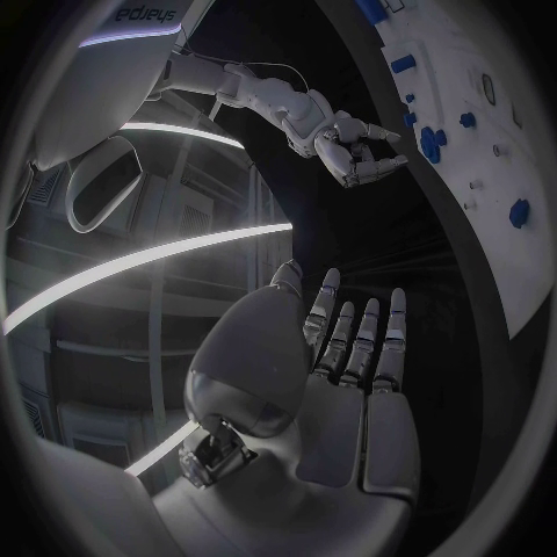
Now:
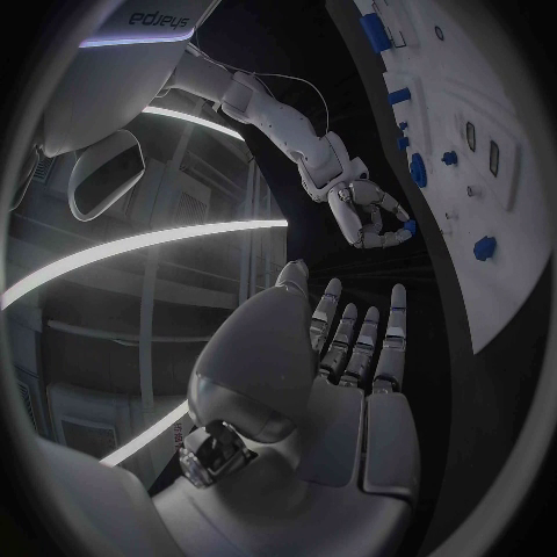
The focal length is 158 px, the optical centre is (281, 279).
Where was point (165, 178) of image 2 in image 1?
[167, 192]
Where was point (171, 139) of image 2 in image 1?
[170, 154]
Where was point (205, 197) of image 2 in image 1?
[208, 208]
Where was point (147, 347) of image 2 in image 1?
[157, 362]
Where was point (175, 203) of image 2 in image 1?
[178, 217]
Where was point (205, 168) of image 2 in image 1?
[207, 180]
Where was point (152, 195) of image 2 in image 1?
[155, 210]
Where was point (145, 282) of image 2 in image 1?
[152, 297]
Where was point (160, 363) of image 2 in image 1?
[171, 377]
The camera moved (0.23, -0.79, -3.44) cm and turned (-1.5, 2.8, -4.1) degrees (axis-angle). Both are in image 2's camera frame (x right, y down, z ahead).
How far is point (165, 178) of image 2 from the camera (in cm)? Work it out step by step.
Match in image 1: (167, 192)
Lens distortion: too large to triangulate
Depth by eye ≈ 187.6 cm
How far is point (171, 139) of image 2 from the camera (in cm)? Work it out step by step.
Match in image 1: (170, 154)
Lens distortion: too large to triangulate
Depth by eye ≈ 199.2 cm
